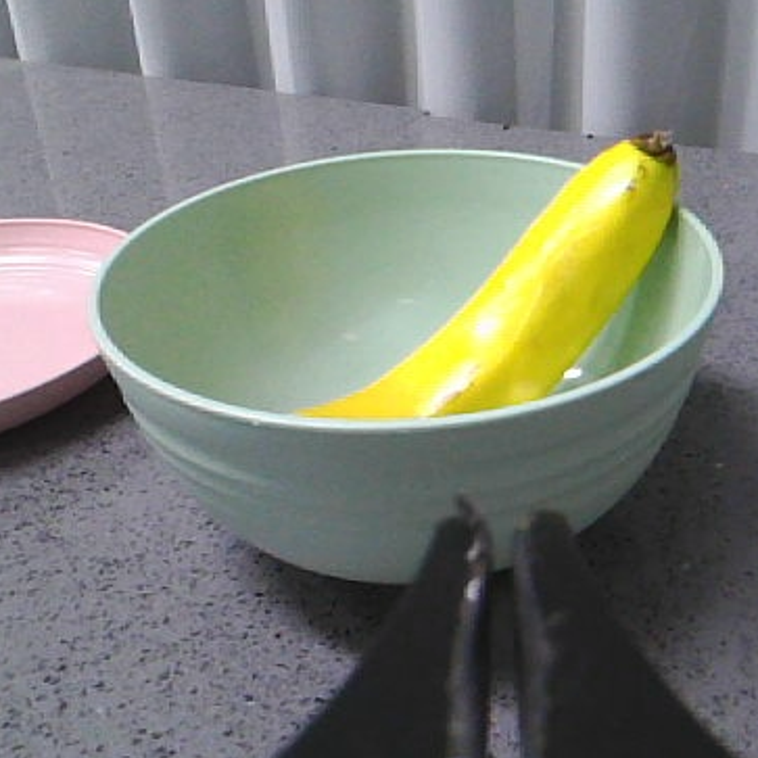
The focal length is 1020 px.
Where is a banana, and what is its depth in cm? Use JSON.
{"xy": [566, 276], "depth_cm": 34.2}
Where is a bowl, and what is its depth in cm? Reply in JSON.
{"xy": [264, 297], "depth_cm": 39.5}
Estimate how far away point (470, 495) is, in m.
0.261
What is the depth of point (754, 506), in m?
0.360
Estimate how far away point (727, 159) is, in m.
0.672
